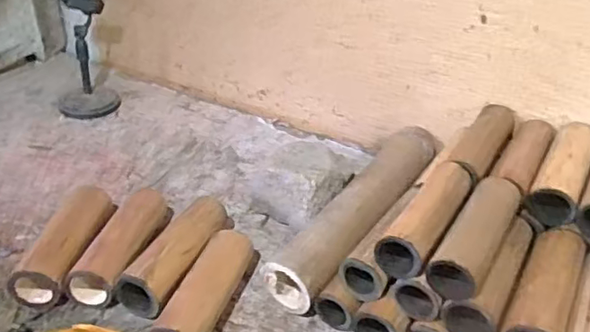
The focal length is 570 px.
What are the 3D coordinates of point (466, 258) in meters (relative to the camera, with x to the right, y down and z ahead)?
(0.178, 0.096, 0.595)

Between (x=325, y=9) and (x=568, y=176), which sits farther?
(x=325, y=9)

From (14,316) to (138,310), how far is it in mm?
140

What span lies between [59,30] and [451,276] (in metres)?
1.05

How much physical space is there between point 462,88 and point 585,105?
0.561 feet

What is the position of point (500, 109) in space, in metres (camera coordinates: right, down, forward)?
(0.302, -0.082, 0.842)

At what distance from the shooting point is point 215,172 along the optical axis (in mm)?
934

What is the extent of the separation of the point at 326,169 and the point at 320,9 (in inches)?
11.46

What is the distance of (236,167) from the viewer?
94.7cm

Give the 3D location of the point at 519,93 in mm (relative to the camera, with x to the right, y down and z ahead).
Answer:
(321, -103, 821)

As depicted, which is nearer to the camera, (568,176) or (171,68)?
(568,176)

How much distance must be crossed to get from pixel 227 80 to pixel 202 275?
0.53 meters

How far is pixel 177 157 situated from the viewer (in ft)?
3.15

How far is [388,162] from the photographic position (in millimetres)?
832

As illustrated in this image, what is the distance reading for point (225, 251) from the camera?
27.00 inches

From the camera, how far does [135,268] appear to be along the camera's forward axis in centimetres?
64.3

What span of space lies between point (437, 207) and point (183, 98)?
26.15 inches

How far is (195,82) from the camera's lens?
114.4cm

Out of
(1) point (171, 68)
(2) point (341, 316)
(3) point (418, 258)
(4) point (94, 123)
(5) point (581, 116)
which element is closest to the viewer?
(3) point (418, 258)

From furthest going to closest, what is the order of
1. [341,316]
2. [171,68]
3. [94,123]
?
[171,68], [94,123], [341,316]

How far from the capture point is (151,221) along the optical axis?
0.76 m

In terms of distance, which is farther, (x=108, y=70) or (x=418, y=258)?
(x=108, y=70)

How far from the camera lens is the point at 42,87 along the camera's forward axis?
3.667 ft
